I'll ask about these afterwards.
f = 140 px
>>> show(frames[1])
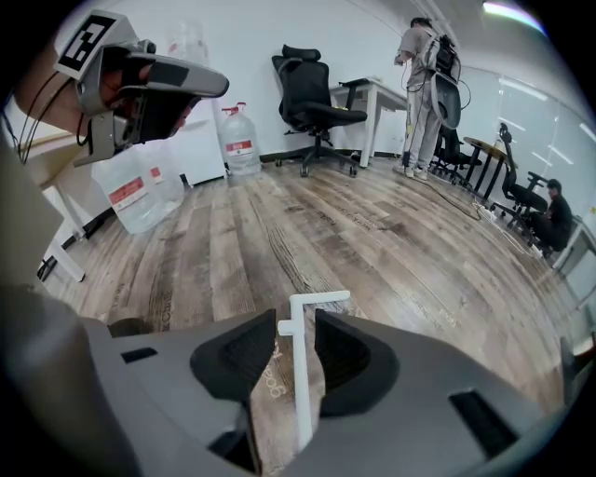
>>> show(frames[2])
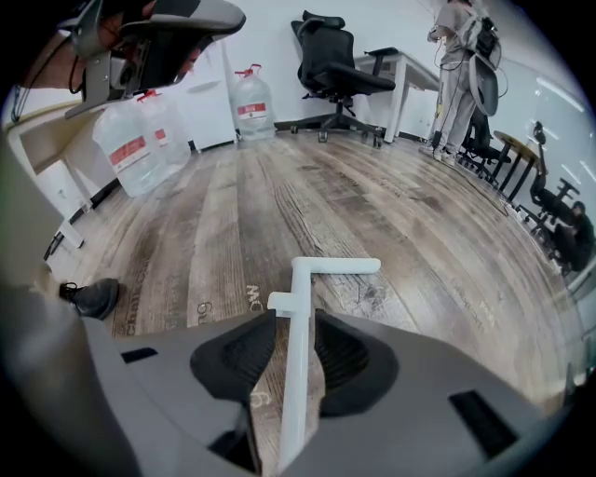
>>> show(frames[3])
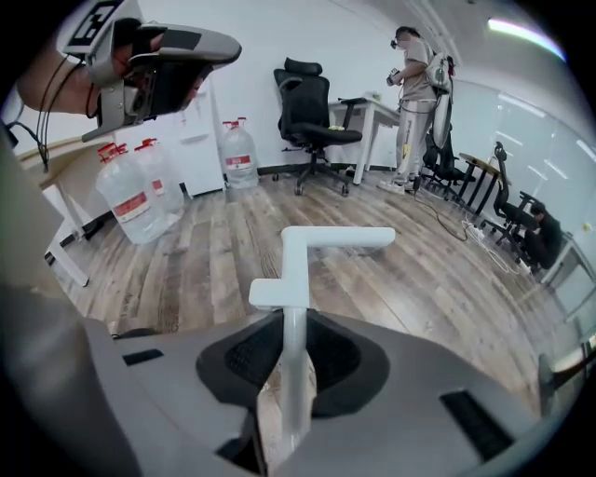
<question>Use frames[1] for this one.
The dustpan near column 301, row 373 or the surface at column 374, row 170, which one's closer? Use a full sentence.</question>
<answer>Comparing the surface at column 374, row 170 with the dustpan near column 301, row 373, the nearer to the camera is the dustpan near column 301, row 373.</answer>
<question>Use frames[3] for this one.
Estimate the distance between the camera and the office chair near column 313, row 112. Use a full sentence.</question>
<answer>From the lens, the office chair near column 313, row 112 is about 36.8 inches away.</answer>
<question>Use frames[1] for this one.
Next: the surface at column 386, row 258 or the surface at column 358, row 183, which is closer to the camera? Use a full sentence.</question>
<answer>From the camera's viewpoint, the closer of the surface at column 386, row 258 and the surface at column 358, row 183 is the surface at column 386, row 258.</answer>
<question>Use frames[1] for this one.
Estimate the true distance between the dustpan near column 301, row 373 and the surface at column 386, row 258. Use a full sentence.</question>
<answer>The distance from the dustpan near column 301, row 373 to the surface at column 386, row 258 is 13.8 inches.</answer>
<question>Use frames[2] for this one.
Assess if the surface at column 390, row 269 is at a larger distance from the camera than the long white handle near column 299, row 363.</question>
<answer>Yes.</answer>
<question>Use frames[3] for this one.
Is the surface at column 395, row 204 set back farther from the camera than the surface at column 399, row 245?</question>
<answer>Yes.</answer>
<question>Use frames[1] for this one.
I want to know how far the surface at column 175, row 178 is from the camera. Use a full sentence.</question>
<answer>By my estimate, the surface at column 175, row 178 is 27.8 inches from the camera.</answer>
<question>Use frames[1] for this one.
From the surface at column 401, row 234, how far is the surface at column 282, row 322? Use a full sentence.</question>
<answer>The surface at column 401, row 234 and the surface at column 282, row 322 are 19.0 inches apart.</answer>
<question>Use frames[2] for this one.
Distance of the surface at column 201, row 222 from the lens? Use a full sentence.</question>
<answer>The camera depth at the surface at column 201, row 222 is 11.0 inches.</answer>
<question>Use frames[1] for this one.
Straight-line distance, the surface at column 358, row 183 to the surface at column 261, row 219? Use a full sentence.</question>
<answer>A string stretched from the surface at column 358, row 183 to the surface at column 261, row 219 would measure 25.2 inches.</answer>
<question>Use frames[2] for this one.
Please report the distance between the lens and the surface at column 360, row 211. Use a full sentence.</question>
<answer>In camera coordinates, the surface at column 360, row 211 has a depth of 11.3 inches.</answer>
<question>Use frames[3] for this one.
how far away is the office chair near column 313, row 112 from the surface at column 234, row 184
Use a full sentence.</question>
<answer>The 3D distance between the surface at column 234, row 184 and the office chair near column 313, row 112 comes to 35.8 inches.</answer>
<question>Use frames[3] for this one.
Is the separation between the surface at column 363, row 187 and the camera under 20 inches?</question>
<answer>No.</answer>
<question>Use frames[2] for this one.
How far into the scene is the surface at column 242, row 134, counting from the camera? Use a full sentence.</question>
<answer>Measured from the camera, the surface at column 242, row 134 is 32.8 inches away.</answer>
